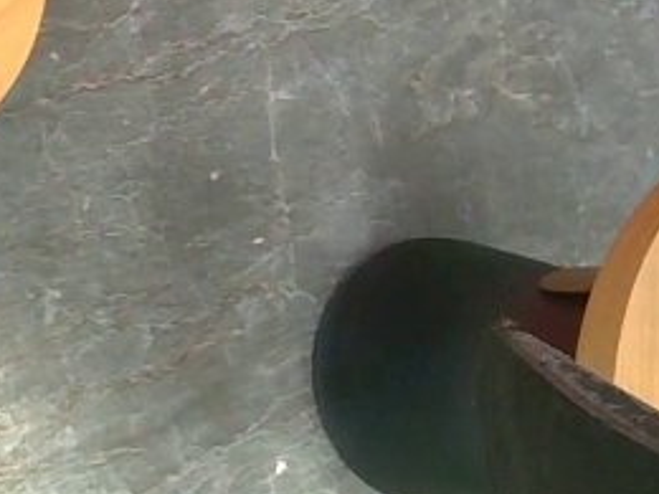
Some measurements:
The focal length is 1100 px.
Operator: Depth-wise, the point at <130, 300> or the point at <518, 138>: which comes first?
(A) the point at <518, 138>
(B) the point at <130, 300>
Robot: (B)
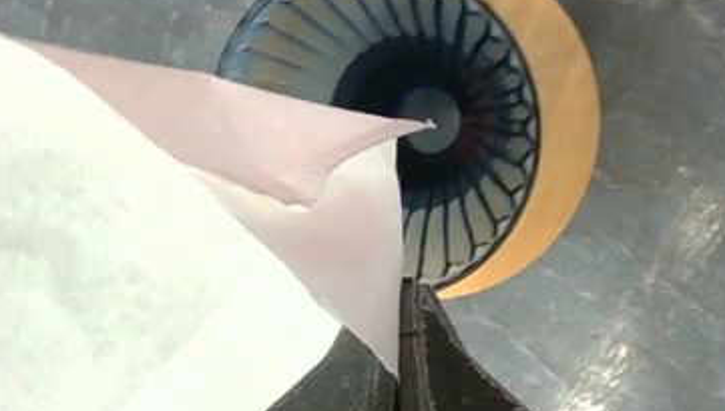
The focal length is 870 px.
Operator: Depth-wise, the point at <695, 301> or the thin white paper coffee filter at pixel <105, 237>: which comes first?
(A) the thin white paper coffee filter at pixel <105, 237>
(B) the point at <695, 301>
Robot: (A)
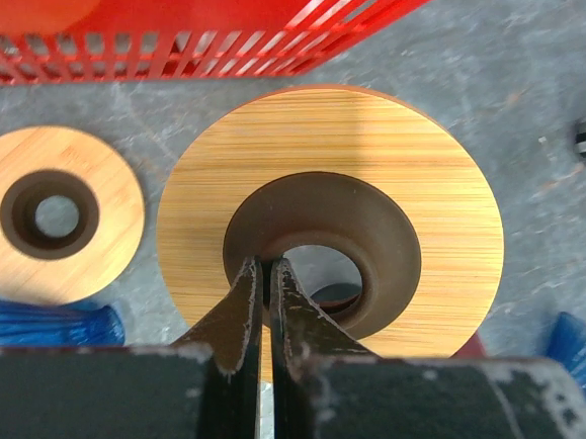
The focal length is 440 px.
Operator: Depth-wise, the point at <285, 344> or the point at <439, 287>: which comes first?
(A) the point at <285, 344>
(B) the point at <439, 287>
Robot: (A)
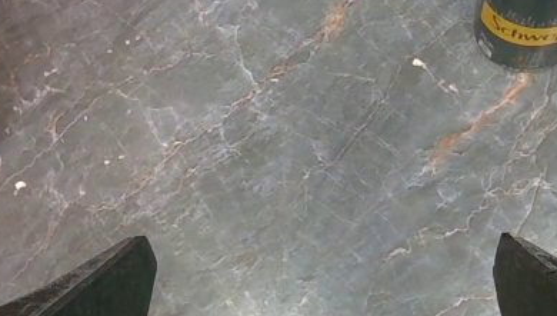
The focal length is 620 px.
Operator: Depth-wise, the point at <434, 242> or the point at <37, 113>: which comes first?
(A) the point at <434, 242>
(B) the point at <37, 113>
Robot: (A)
